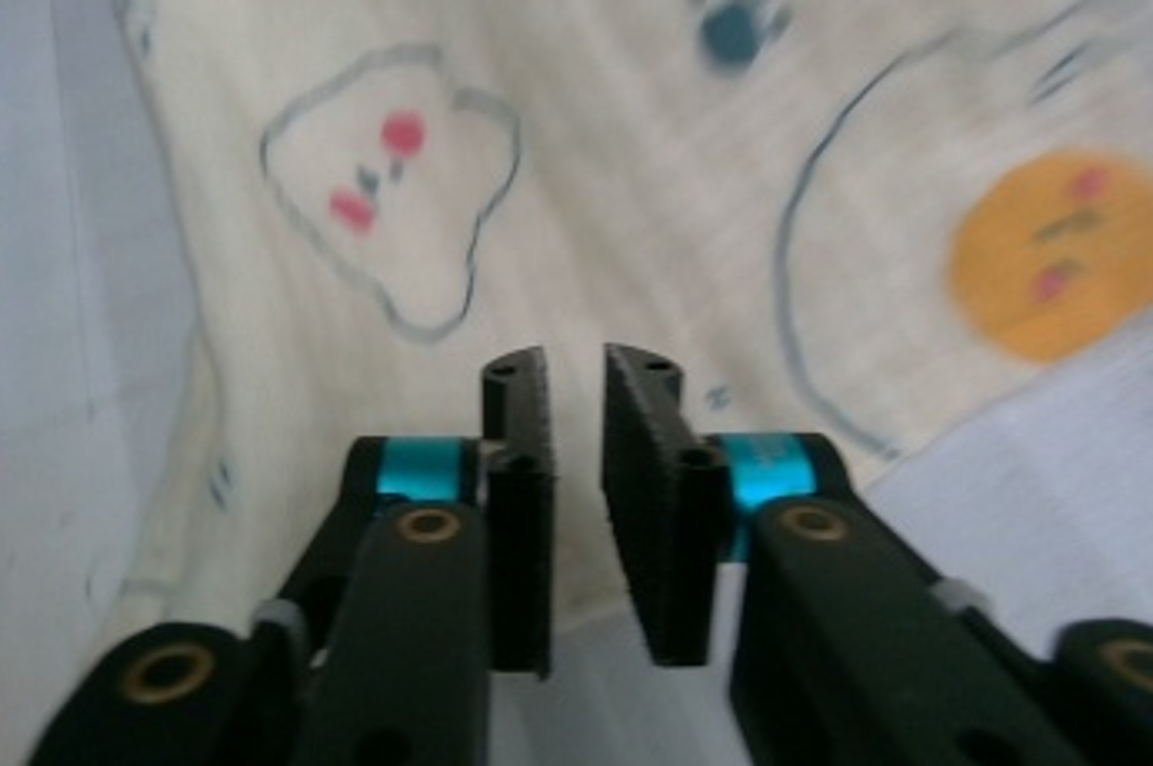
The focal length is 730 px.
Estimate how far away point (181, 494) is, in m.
0.128
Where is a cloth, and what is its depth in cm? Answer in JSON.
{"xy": [714, 174], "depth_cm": 14.7}
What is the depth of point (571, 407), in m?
0.111
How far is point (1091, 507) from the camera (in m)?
0.111
